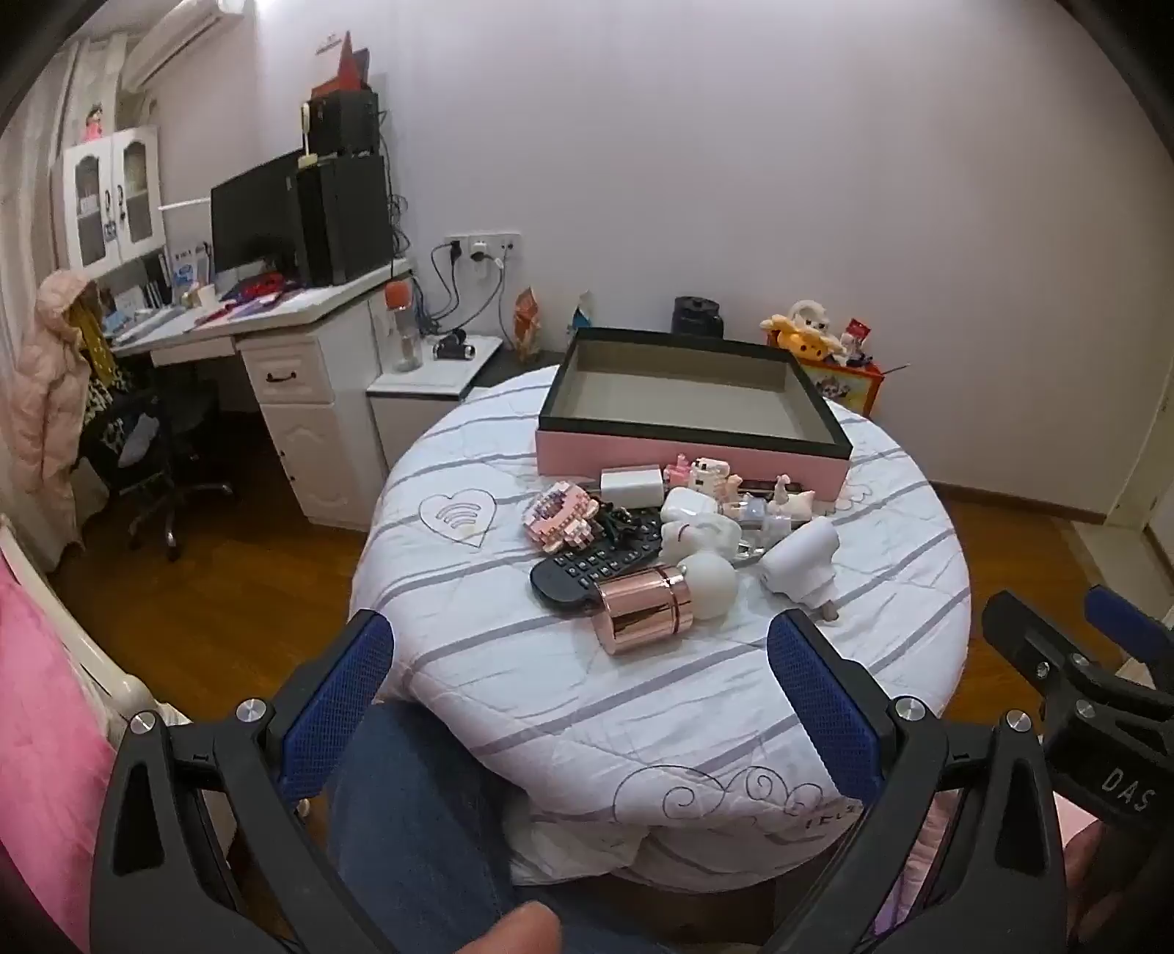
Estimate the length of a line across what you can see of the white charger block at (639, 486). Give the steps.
Actual size: about 5.2 cm
Opposite edges: (599, 490), (665, 485)
Size in the image = sqrt((665 - 599)^2 + (490 - 485)^2) = 66 px
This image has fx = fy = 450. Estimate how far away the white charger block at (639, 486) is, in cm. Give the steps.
Depth = focal length * actual size / size in the image = 450 * 5.2 / 66 = 35.5 cm
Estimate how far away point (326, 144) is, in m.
0.816
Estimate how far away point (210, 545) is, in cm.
124.3
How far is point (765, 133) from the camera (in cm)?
88.9
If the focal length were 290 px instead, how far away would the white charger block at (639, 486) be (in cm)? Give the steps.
Depth = focal length * actual size / size in the image = 290 * 5.2 / 66 = 22.8 cm
